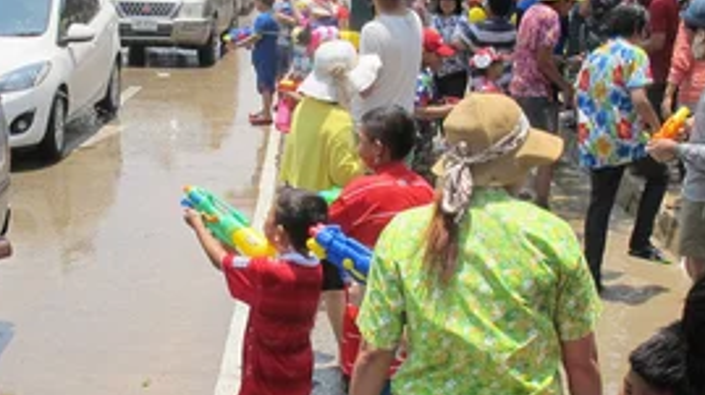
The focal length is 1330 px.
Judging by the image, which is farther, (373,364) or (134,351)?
(134,351)

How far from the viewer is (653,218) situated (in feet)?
28.7

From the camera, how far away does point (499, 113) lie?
129 inches

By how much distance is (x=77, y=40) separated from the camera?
473 inches

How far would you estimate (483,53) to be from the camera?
10.2 meters

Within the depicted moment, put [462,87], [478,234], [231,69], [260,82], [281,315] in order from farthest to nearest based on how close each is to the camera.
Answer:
[231,69]
[260,82]
[462,87]
[281,315]
[478,234]

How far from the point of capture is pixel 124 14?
18039mm

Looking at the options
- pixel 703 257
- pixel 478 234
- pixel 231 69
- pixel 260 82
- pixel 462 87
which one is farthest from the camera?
pixel 231 69

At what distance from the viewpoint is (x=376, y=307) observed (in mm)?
3222

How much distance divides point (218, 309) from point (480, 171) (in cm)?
453

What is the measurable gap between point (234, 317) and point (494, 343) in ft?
14.7

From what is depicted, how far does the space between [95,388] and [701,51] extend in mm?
3268

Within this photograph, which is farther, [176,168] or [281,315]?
[176,168]

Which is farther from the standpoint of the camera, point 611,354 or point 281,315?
point 611,354

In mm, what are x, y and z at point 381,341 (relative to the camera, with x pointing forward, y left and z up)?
(3213, -69, -348)

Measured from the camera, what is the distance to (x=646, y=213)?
865 centimetres

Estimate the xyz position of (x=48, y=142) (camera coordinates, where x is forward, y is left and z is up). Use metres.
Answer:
(11.67, 2.68, 0.49)

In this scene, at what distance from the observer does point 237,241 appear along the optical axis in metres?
4.46

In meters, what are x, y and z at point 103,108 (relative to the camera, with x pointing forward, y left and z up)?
(14.17, 2.66, 0.95)

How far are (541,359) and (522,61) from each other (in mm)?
6375

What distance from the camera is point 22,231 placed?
30.6ft

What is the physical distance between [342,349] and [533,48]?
4.26 metres

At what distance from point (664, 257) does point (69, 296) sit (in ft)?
12.5
